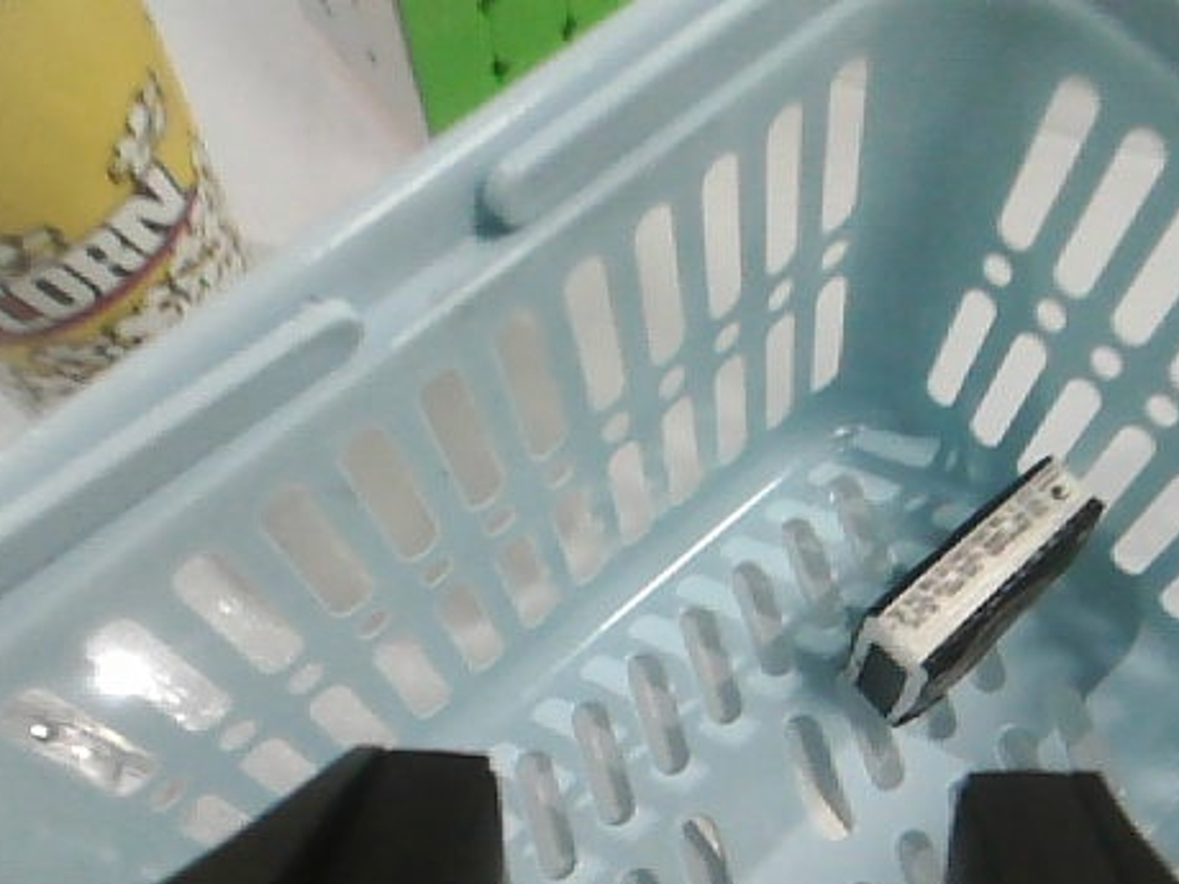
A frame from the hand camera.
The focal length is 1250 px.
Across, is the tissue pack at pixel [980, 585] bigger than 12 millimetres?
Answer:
yes
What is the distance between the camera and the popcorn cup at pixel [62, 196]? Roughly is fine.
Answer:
30 centimetres
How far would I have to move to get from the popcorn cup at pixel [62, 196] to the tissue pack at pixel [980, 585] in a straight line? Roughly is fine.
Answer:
25 centimetres
